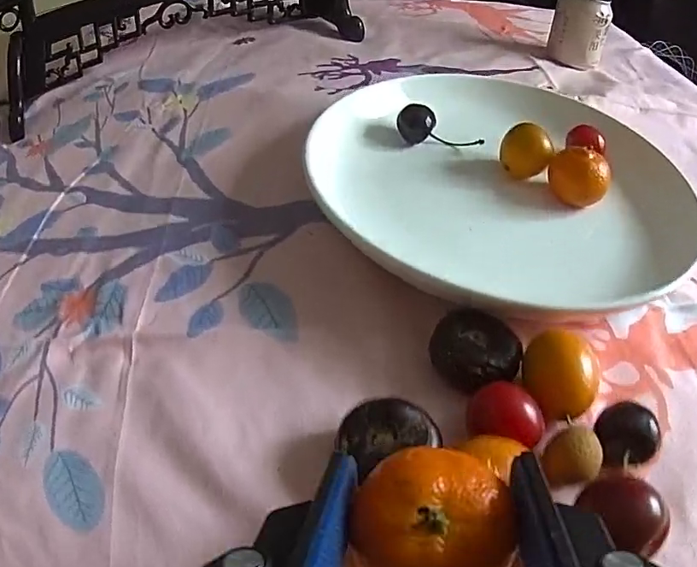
- The spot at <27, 132> and the spot at <628, 227>: which is further from the camera?
(a) the spot at <628, 227> (b) the spot at <27, 132>
- b
- Please compare the spot at <109, 522> and the spot at <424, 297> and say which is nearer to the camera.
(a) the spot at <109, 522> (b) the spot at <424, 297>
- a
- Given the spot at <396, 543> and the spot at <644, 446>, return the one closer to the camera.
(a) the spot at <396, 543> (b) the spot at <644, 446>
- a
- Measure the straight-line distance from the spot at <644, 446> to the spot at <109, 522>.
(a) 22.1 cm (b) 11.2 cm
- a
- Checking: how far is the spot at <603, 392> from my camera right now?
(a) 22.4 cm (b) 13.8 cm (c) 36.5 cm
- a
